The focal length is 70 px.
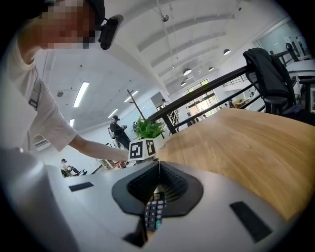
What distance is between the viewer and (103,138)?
526.3cm

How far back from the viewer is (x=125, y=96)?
5.606 meters

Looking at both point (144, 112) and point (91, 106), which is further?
point (144, 112)

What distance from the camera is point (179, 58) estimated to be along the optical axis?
3880mm

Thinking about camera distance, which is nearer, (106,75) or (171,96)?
(106,75)

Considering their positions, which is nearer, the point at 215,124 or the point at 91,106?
the point at 215,124

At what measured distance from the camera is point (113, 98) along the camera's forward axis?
4803 millimetres

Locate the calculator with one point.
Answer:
[153, 214]

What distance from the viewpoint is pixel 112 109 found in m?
6.017

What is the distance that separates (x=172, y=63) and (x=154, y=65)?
1.418 meters

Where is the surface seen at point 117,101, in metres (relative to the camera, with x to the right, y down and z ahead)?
(-3.434, -1.945, 5.476)

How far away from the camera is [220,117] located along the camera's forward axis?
17.88 inches

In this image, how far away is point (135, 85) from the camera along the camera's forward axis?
4.877m

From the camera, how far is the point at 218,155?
0.219 metres

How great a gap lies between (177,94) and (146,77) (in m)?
5.621

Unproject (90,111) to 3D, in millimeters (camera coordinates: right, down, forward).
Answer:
(-4839, -948, 4123)

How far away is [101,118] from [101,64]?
4842 millimetres

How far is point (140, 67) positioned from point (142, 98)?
4.332 metres
